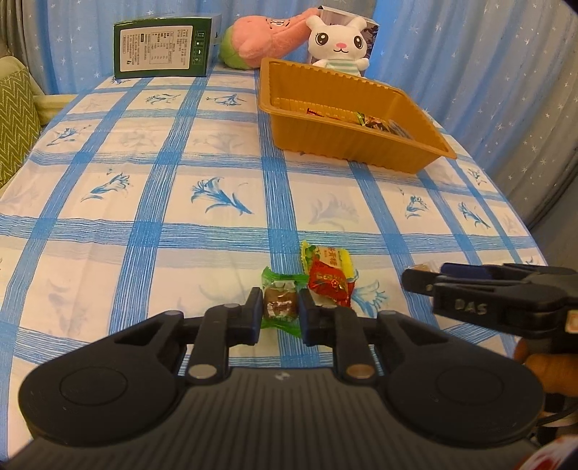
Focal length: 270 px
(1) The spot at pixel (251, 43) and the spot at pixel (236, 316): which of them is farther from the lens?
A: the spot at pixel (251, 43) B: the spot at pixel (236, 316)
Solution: A
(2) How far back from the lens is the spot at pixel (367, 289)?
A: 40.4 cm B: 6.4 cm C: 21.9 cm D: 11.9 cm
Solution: C
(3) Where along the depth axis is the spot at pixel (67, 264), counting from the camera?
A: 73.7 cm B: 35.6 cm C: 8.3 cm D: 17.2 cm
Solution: D
